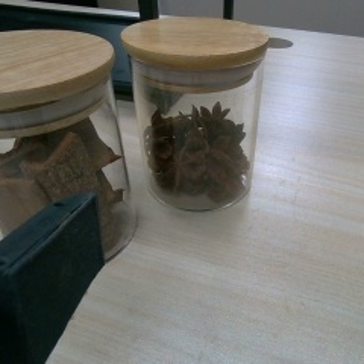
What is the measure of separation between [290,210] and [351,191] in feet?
0.14

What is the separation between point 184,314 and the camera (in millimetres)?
137

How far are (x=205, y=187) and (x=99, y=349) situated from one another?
8.7 centimetres

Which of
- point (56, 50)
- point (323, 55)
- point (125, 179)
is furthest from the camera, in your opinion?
point (323, 55)

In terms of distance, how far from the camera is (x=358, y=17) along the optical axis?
1347mm

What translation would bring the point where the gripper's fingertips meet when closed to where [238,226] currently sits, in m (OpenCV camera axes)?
(0.009, 0.017, 0.062)

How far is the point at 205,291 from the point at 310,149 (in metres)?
0.14

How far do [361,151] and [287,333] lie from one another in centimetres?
15.2

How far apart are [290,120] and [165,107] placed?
14.6 cm

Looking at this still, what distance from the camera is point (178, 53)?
130 millimetres

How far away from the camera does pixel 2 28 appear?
0.44 meters

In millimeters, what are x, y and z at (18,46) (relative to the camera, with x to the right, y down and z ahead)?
(-60, -51, 130)

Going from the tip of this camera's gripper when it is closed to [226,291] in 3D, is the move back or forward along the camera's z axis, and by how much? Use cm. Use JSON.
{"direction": "forward", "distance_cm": 3.3}

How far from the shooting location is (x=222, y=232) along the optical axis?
170 mm

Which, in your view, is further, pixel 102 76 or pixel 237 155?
pixel 237 155

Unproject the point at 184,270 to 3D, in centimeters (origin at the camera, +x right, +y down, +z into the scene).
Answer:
(0.1, 4.1, 15.4)

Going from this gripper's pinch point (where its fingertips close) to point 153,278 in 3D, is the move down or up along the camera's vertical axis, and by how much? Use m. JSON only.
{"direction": "down", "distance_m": 0.037}

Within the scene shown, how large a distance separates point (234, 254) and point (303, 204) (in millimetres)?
56

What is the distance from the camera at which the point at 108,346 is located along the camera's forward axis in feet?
0.42

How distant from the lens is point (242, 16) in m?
1.57

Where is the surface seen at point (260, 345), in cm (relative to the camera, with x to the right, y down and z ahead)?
(3.0, 6.3, 12.5)

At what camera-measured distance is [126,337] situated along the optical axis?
0.13 meters

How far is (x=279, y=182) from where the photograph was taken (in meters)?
0.20

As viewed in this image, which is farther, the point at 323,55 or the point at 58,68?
the point at 323,55

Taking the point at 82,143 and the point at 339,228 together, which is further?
the point at 339,228

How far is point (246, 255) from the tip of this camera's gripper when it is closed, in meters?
0.06

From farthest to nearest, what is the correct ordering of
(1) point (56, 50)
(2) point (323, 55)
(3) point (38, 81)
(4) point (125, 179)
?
(2) point (323, 55), (4) point (125, 179), (1) point (56, 50), (3) point (38, 81)
